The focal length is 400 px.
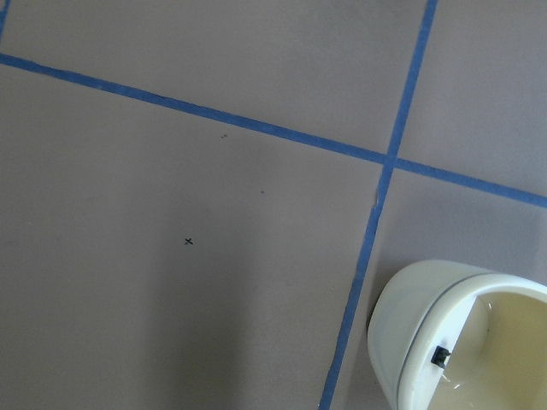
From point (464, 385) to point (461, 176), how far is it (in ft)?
0.645

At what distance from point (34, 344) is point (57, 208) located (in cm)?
13.5

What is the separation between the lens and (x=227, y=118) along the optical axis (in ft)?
1.256

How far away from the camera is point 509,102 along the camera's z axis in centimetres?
38.0

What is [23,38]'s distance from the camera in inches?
15.23

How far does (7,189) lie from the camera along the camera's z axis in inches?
15.21

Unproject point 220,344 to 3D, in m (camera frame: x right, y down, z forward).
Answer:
(-0.053, 0.136, 0.382)

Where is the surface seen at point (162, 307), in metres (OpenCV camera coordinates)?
(-0.109, 0.100, 0.383)

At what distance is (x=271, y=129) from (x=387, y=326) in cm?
20.5

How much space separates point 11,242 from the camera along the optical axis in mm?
386

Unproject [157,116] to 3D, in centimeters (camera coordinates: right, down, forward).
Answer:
(-11.4, -8.5, 38.4)

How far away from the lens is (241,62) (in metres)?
0.384

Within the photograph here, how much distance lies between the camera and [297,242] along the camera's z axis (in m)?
0.382

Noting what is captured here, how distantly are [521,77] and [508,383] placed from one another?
0.927 feet

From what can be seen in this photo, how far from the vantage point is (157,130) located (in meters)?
0.384

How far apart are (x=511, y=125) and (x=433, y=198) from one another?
10.3cm

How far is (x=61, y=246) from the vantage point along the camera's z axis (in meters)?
0.385

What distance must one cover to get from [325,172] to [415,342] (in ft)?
0.597
